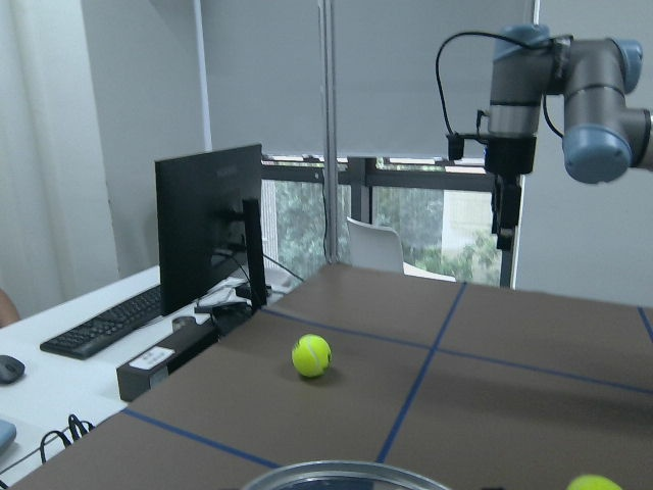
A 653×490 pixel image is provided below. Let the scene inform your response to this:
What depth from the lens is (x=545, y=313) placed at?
3.266ft

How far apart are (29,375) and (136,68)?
4.537 ft

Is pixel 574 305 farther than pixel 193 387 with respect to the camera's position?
Yes

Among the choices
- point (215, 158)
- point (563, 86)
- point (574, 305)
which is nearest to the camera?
point (563, 86)

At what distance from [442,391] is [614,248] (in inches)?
43.14

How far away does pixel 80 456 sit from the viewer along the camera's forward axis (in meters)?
0.609

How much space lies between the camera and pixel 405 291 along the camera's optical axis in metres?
1.111

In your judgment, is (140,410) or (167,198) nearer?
(140,410)

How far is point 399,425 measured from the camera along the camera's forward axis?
66.5cm

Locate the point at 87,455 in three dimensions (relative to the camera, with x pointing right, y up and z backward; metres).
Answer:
(-0.310, -0.270, -0.611)

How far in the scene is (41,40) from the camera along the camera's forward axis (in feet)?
6.038

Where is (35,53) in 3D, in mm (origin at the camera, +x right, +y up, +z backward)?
(-1159, 770, -1874)

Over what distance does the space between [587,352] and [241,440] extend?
2.043ft

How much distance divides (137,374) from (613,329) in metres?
0.910

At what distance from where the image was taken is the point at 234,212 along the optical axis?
48.89 inches

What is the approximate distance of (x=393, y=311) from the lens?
1012 mm

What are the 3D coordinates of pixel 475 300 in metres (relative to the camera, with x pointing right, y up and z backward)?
(0.336, -0.121, -1.065)

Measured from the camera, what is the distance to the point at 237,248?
123.6cm

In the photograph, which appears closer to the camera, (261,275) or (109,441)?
(109,441)

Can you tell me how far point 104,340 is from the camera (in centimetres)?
106.9

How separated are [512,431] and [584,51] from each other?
0.515 metres

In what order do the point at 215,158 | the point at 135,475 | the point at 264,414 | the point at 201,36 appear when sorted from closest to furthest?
the point at 135,475 < the point at 264,414 < the point at 215,158 < the point at 201,36

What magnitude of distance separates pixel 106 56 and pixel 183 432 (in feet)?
5.419
